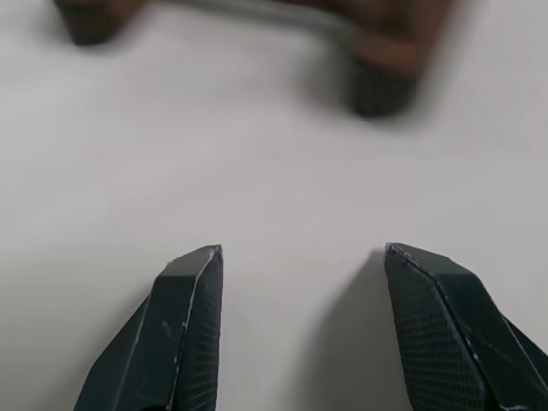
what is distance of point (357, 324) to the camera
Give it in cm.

9.6

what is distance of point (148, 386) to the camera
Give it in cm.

6.2

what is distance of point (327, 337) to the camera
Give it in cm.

9.5

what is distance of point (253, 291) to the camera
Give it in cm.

10.1

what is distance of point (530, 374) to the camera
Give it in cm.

6.3

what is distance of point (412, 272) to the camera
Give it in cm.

9.0

